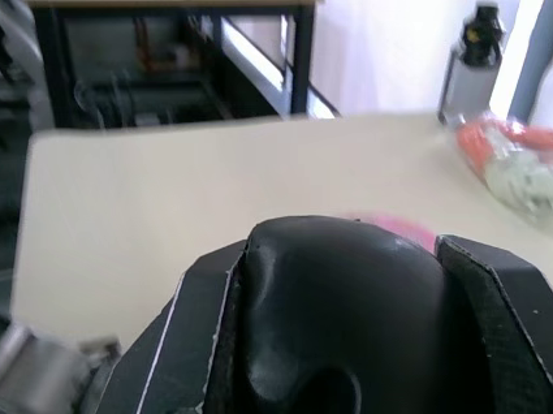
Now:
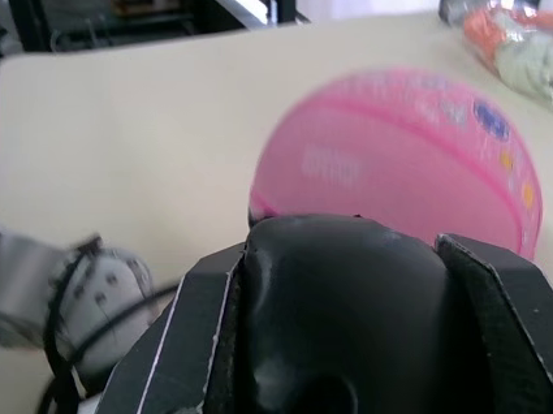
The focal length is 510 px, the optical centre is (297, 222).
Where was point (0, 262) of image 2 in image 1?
[35, 365]
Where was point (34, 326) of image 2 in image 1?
out of view
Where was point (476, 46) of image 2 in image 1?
[468, 156]
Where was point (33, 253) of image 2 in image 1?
[62, 356]
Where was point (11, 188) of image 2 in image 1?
[37, 268]
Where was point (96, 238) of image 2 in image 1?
[115, 342]
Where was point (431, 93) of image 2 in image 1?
hidden
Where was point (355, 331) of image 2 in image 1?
on the gripper
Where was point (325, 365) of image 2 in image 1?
on the gripper
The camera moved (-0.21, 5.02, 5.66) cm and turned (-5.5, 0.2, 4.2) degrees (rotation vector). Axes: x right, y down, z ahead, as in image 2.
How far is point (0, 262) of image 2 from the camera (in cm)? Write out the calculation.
Match in image 1: (35, 365)
Lens distortion: small
Without the rotation = (35, 365) rotated by (5.5, -0.2, -4.2) degrees = (48, 332)
Disparity in y = 332 - 262 = 70 px
Pixels from centre = 332 - 222 = 110 px
Depth = (focal length * move down - pixels from centre * move ahead) / disparity = (510 * 5.02 - 110 * 5.66) / 70 = (2560.2 - 622.6) / 70 = 1937.6 / 70 = 27.7 cm
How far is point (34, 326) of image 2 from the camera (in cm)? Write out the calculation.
Match in image 1: out of view, so can't triangulate
Depth by eye ~ 27.4 cm
